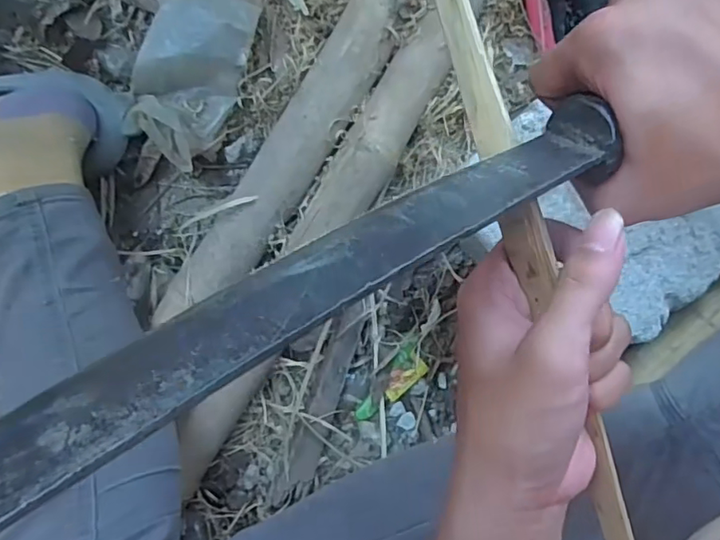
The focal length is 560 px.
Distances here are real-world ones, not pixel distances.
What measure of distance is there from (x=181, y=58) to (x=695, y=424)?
481 millimetres

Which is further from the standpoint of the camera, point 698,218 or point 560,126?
point 698,218

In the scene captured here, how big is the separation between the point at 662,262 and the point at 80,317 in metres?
0.433

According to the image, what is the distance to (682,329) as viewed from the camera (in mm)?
437

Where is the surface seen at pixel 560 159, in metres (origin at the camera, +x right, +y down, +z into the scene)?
(0.077, -0.042, 0.211)

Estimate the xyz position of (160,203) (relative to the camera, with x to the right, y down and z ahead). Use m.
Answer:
(-0.191, -0.063, 0.557)

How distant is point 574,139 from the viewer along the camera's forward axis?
221 millimetres

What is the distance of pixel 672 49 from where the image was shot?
198 mm

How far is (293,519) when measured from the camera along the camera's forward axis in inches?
14.52

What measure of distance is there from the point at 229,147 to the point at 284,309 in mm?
403

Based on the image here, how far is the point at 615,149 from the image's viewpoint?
0.211 meters

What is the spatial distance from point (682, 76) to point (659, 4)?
0.096 ft

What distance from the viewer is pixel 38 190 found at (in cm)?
44.0

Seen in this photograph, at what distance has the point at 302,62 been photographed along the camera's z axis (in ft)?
1.626

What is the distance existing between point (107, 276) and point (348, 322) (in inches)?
7.94

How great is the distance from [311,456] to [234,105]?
0.333 metres

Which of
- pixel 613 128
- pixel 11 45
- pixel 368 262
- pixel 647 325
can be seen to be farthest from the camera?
pixel 11 45

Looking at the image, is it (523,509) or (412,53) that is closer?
(523,509)

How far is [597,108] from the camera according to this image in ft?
0.698

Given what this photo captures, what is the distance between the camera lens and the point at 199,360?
0.512ft

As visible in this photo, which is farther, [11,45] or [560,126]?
[11,45]

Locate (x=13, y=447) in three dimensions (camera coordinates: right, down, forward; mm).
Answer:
(-86, 44, 143)

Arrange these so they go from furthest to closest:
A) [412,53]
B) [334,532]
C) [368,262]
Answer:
[412,53] > [334,532] > [368,262]
